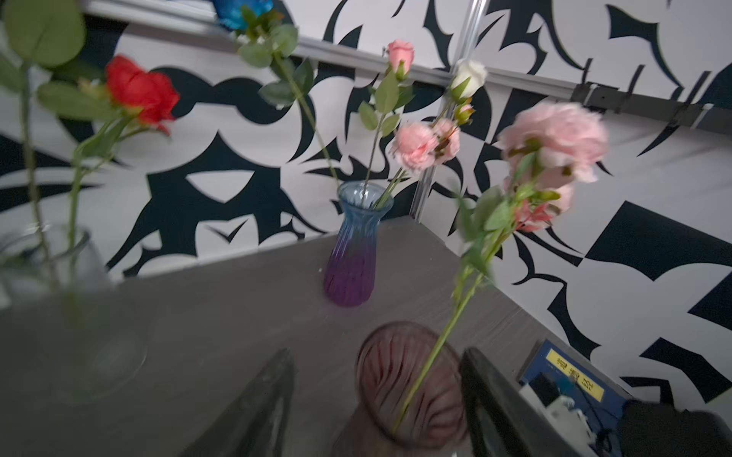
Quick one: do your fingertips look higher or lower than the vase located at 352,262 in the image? Lower.
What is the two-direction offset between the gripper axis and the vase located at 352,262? 3.8 centimeters left and 19.6 centimeters down.
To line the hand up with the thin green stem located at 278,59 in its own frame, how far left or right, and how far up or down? 11.9 centimeters left and 11.2 centimeters up.
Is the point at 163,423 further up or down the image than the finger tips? Down.
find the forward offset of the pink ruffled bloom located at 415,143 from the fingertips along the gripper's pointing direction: 31.6 centimeters forward.
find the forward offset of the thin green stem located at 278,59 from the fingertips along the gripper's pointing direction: 31.8 centimeters forward.
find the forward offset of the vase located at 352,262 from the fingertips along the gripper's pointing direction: 33.5 centimeters forward.
